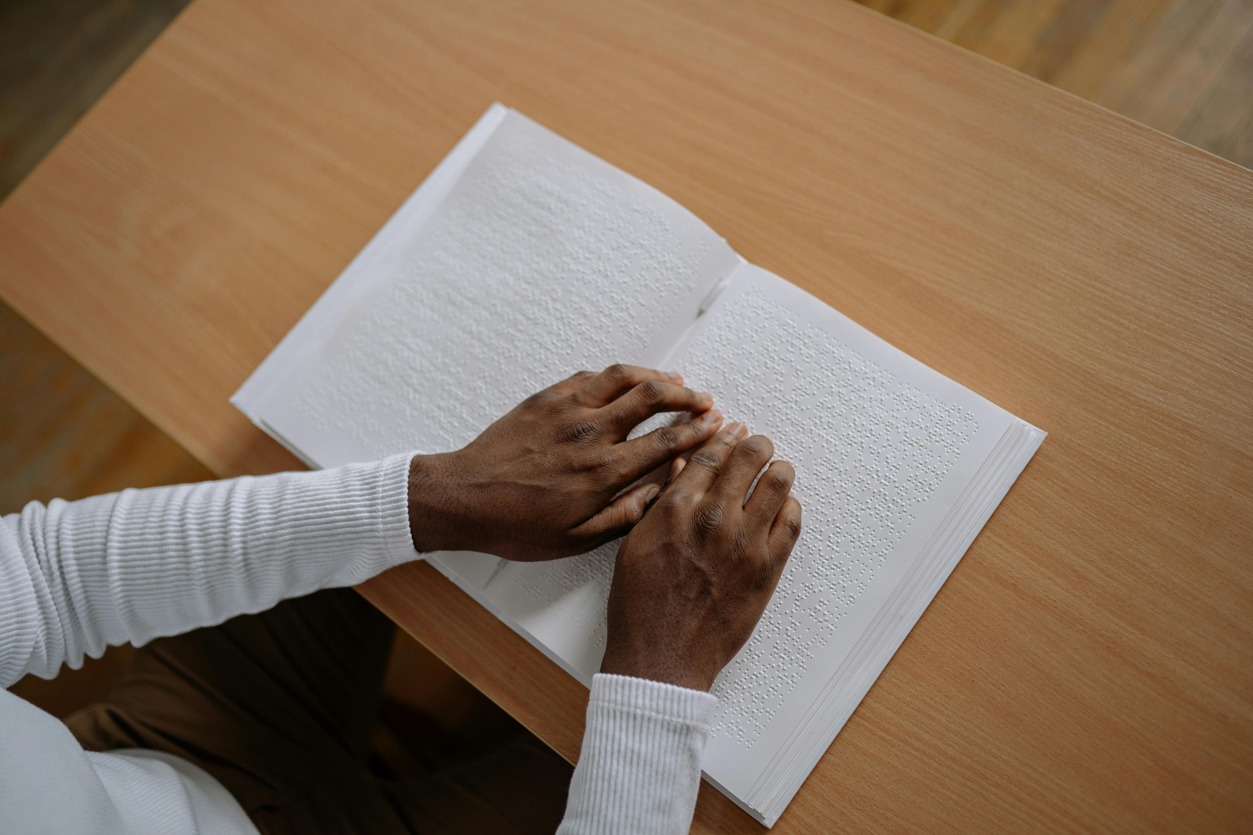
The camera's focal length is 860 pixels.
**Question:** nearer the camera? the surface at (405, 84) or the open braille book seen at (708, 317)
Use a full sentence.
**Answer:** For the surface at (405, 84) versus the open braille book seen at (708, 317), closer to the camera is the open braille book seen at (708, 317).

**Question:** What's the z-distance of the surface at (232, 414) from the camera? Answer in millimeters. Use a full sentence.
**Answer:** The depth of the surface at (232, 414) is 575 millimeters.

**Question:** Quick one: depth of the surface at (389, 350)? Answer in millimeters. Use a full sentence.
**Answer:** The z-distance from the camera to the surface at (389, 350) is 558 millimeters.

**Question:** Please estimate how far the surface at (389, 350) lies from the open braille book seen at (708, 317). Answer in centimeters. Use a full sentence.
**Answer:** The 3D distance between the surface at (389, 350) and the open braille book seen at (708, 317) comes to 20.7 centimeters.

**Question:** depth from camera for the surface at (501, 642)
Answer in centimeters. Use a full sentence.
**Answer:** The camera is separated from the surface at (501, 642) by 51.3 centimeters.

